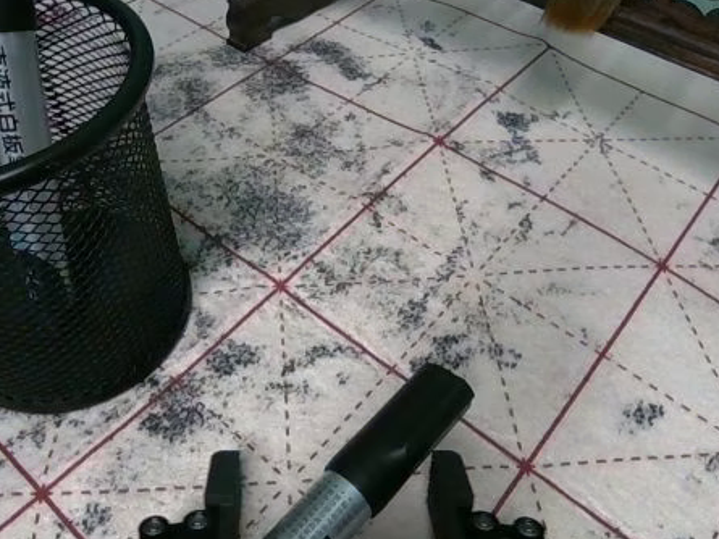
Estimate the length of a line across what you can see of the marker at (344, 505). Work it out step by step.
True size ≈ 1.6 cm
Edge pixels: (319, 481), (363, 524)
Apparent size = √((363 − 319)² + (524 − 481)²) = 62 px
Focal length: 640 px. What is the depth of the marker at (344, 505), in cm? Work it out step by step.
Distance = focal length × true size ÷ apparent size = 640 × 1.6 ÷ 62 = 16.5 cm
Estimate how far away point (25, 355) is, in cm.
17.4
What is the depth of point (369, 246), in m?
0.24
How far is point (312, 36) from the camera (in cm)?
32.8
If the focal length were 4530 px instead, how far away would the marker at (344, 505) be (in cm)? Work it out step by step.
Distance = focal length × true size ÷ apparent size = 4530 × 1.6 ÷ 62 = 116.9 cm
